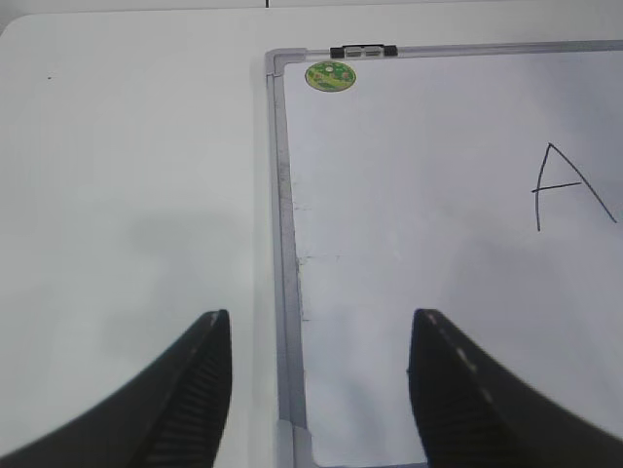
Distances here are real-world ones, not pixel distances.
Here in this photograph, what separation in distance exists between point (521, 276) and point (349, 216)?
0.442ft

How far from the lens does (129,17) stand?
1.906 feet

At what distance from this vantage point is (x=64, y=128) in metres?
0.46

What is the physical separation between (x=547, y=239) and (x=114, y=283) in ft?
1.08

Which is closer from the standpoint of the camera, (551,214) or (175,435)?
(175,435)

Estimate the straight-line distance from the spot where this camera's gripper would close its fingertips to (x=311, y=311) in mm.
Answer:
216

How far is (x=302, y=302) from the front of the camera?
338 millimetres

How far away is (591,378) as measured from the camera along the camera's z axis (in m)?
0.31

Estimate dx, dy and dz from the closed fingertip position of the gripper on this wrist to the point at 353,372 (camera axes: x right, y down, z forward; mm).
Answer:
(25, 67, 186)

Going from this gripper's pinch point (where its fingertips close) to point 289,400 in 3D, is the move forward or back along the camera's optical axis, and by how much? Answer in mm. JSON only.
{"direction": "forward", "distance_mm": 173}

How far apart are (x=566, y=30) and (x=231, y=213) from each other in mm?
461

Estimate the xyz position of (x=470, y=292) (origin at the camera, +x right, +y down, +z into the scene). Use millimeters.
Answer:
(114, 54, 344)

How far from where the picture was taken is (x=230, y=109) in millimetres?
475

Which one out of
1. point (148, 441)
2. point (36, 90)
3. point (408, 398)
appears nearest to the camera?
point (148, 441)

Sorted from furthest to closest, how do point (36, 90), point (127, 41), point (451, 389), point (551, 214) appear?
point (127, 41) → point (36, 90) → point (551, 214) → point (451, 389)

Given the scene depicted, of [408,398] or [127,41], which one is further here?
[127,41]

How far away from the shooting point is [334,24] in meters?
0.57

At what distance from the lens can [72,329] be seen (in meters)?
0.33

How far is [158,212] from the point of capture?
392mm

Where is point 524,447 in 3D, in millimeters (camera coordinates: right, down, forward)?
(28, 31, 65)

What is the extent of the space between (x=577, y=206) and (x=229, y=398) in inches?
14.65

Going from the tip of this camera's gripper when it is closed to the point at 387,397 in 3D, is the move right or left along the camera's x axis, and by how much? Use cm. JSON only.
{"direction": "right", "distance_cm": 4.5}

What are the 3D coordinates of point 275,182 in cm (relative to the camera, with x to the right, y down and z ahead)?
(-3.1, -3.0, 41.3)

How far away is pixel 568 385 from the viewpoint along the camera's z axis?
0.30 meters

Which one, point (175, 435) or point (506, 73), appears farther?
point (506, 73)

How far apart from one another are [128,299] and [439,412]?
0.29m

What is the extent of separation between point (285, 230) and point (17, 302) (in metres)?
0.20
